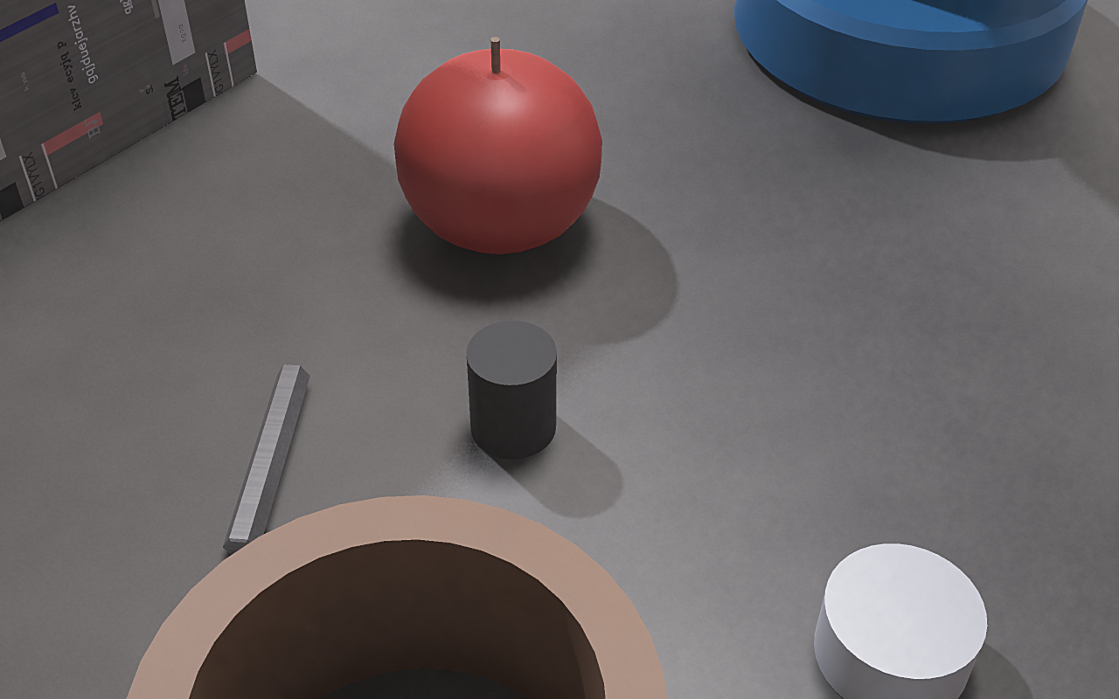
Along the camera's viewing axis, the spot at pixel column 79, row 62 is 41.2cm out.
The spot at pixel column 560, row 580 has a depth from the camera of 26.8cm.
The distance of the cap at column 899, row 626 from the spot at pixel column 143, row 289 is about 23.0cm.
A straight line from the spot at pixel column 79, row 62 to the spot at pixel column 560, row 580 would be 24.2cm long.
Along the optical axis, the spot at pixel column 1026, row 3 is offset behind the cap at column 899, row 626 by 14.5cm.
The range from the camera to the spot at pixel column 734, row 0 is 50.9cm.
